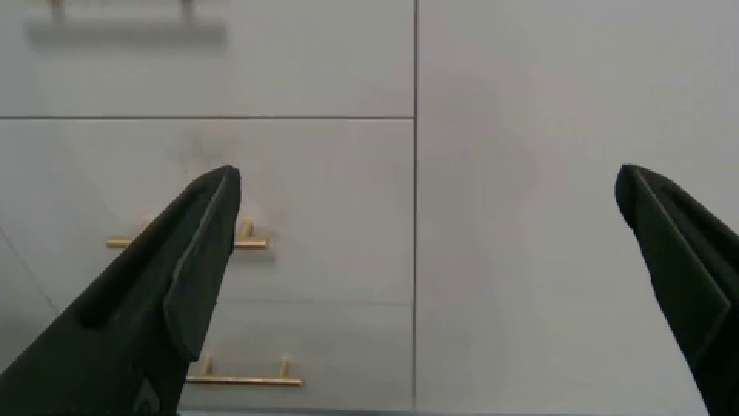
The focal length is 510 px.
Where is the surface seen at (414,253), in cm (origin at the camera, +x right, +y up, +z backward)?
(4.6, -4.5, -49.9)

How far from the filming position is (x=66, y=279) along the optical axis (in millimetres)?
552

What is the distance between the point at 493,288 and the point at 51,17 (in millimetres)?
456

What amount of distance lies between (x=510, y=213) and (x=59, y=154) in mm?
399

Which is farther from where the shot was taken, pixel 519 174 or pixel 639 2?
pixel 519 174

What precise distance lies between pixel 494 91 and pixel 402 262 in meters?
0.208

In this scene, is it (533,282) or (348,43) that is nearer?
(348,43)

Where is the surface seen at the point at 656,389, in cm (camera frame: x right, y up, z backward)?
(40.3, -25.4, -68.0)

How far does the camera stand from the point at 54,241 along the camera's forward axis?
50.9cm

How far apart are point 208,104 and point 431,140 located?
7.03 inches

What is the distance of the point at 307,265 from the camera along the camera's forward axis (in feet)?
1.696

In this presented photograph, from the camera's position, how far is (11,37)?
359mm

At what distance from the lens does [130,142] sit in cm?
41.8

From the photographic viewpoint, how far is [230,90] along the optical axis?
0.379 m

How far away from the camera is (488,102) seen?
0.378 metres

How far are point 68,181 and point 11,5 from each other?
0.160m

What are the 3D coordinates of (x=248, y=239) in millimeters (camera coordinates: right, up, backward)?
(-114, -29, -477)

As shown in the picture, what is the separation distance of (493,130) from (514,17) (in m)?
0.096

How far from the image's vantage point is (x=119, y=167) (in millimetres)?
438

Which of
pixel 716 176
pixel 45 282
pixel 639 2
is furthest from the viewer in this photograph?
pixel 45 282

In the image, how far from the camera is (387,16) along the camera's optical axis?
1.081ft

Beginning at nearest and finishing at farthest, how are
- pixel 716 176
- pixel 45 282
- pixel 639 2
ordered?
pixel 639 2 < pixel 716 176 < pixel 45 282

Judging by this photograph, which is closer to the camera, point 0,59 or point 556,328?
point 0,59
